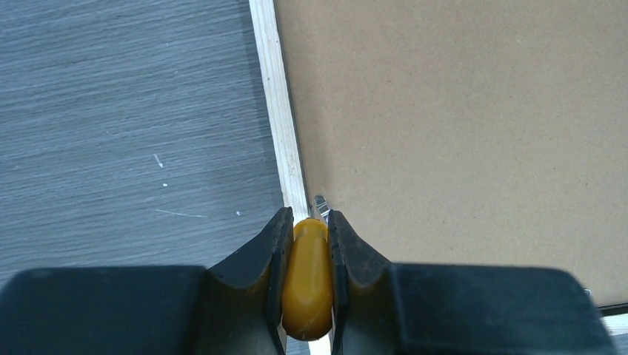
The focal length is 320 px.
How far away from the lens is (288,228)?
112 mm

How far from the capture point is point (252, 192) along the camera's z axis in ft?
0.752

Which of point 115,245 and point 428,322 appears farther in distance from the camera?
point 115,245

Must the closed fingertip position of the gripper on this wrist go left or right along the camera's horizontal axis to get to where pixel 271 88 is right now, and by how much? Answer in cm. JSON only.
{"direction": "left", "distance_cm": 2.5}

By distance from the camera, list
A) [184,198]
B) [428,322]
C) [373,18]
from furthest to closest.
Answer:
1. [184,198]
2. [373,18]
3. [428,322]

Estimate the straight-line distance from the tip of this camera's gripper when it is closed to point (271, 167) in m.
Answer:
0.087

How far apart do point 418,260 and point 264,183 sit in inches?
4.81

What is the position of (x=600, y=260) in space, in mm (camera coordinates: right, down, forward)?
(207, 59, 228)

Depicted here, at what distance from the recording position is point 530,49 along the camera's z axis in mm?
209

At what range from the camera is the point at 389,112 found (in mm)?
214

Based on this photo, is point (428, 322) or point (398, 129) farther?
point (398, 129)

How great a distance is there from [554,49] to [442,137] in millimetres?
93

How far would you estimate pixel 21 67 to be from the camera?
0.713 ft

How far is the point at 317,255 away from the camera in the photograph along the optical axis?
9.4 cm

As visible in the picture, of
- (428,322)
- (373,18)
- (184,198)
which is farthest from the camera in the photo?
(184,198)

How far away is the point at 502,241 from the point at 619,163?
96 mm

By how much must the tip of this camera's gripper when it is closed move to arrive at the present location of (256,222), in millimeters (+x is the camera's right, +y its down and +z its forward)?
(-39, 13, 83)

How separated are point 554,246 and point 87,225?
1.105ft

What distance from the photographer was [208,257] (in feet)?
0.771

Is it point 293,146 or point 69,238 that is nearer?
point 293,146

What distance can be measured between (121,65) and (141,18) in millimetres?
34

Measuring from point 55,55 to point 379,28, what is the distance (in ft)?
0.721

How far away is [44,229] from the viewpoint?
0.231 meters

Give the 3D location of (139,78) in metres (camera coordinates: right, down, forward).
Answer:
(-0.120, -0.070, 0.219)

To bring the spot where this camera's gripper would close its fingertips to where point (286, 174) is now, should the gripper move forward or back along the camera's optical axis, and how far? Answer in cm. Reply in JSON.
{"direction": "forward", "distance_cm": 6.1}

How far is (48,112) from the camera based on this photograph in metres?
0.221

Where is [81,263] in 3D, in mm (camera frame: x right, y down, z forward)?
(-172, 63, 235)
